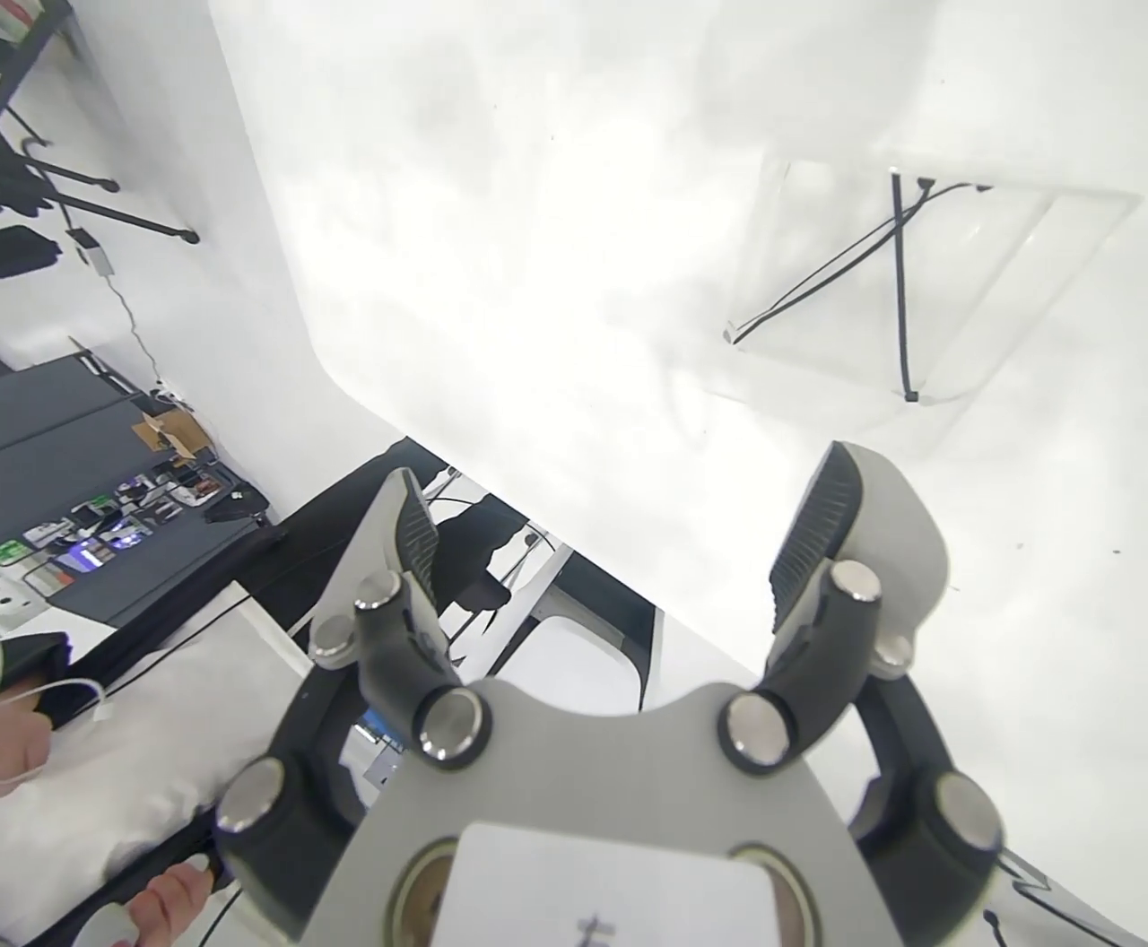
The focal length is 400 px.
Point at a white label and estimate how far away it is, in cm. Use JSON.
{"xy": [520, 886], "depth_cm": 4.5}
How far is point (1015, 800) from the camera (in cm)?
32.1
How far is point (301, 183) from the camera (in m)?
0.274
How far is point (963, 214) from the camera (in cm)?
14.1
